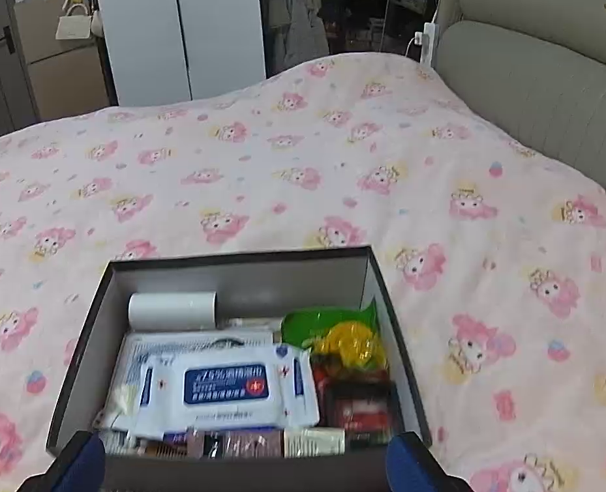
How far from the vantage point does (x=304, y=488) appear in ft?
0.921

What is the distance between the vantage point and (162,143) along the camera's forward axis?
0.938 meters

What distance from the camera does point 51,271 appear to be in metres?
0.560

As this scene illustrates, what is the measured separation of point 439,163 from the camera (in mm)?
701

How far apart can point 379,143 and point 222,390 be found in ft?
2.063

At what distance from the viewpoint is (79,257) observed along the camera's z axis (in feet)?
1.924

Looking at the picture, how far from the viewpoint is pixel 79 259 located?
58.0 centimetres

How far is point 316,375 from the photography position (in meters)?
0.356

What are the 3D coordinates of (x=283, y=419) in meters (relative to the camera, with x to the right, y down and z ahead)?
(-0.014, 0.143, 0.310)

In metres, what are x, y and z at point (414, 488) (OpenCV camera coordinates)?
(0.030, 0.058, 0.084)

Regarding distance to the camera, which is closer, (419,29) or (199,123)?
(199,123)

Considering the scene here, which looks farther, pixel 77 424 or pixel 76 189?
pixel 76 189

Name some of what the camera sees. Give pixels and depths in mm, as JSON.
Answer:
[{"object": "white wipes pack", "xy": [227, 386], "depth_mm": 333}, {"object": "dark open box", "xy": [244, 483], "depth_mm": 267}, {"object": "white roll", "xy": [173, 310], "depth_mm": 422}]

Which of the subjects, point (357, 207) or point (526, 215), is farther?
point (357, 207)

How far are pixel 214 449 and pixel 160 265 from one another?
224 mm

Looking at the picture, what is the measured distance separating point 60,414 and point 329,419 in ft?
0.768

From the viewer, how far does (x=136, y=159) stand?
2.891ft

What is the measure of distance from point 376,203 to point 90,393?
530 mm
